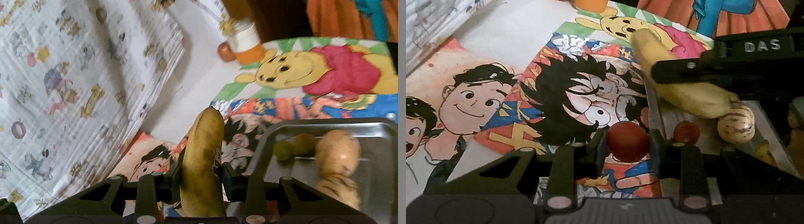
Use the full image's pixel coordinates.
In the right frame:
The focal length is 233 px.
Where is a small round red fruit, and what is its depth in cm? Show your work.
Location: (627, 137)
Edge pixels: (627, 121), (629, 162)
Size in the image = sqrt((629 - 627)**2 + (162 - 121)**2) = 41 px
True size ~ 2.7 cm
Distance = focal length * true size / size in the image = 233 * 2.7 / 41 = 15.3 cm
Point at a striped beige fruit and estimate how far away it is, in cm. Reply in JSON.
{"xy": [736, 123], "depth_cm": 25.5}
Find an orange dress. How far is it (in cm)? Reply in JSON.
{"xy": [733, 22], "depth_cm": 80.2}
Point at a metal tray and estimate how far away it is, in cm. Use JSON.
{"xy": [655, 112], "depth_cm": 27.6}
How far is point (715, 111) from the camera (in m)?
0.181
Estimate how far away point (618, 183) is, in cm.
19.3
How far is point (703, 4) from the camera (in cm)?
78.2
